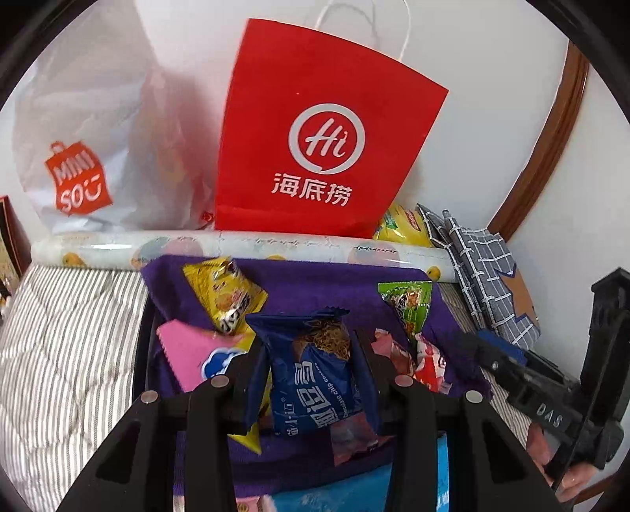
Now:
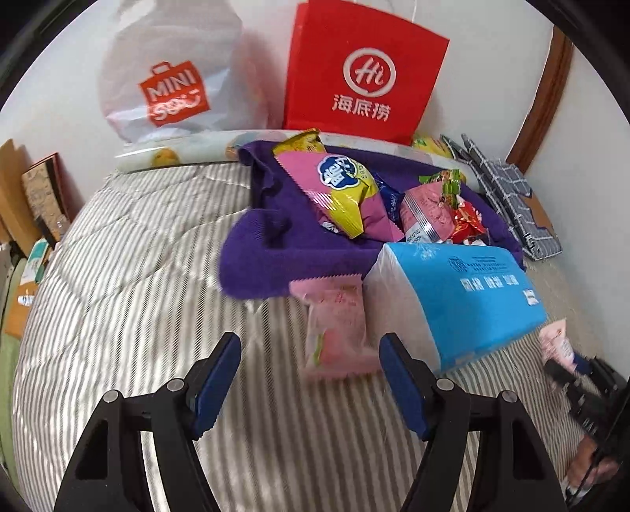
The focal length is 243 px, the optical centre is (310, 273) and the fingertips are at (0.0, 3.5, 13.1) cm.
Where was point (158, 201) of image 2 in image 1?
[65, 331]
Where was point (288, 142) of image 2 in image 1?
[196, 265]
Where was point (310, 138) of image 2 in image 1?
[218, 272]
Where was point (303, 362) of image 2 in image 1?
out of view
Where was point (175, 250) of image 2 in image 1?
[81, 414]
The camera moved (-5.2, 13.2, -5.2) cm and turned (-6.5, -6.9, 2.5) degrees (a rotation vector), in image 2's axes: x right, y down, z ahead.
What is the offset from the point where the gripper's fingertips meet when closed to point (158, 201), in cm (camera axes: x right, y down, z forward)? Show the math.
In image 1: (65, 331)
Lens distortion: too large to triangulate
Estimated depth ≈ 22.7 cm
Right of the camera ≈ -17.2 cm
Down from the camera ≈ -8.1 cm
From the fingertips = (right, down, depth) − fingertips = (-17.2, -8.1, 22.7) − (0.0, 3.5, 13.1) = (-17.2, -11.6, 9.6) cm
If I closed now, would that point be between the fingertips? no
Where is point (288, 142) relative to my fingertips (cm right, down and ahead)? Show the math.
In image 1: (196, 265)
Lens distortion: too large to triangulate
Estimated depth ≈ 26.2 cm
Right of the camera ≈ -2.7 cm
Down from the camera ≈ -15.8 cm
From the fingertips = (right, down, depth) − fingertips = (-2.7, -15.8, 26.2) − (0.0, 3.5, 13.1) = (-2.7, -19.3, 13.1) cm
If I closed now, would that point be between the fingertips? no
